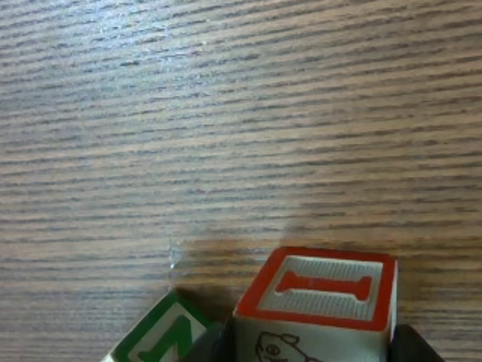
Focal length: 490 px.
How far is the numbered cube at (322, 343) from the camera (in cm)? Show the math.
Physical size ~ 2.8 cm
Opposite edges: (237, 343), (388, 343)
Size in pixels = 388 - 237 = 151 px
Distance = focal length * physical size / size in pixels = 490 * 2.8 / 151 = 9.1 cm
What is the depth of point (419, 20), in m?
0.10
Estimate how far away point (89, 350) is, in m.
0.14
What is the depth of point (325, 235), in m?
0.12
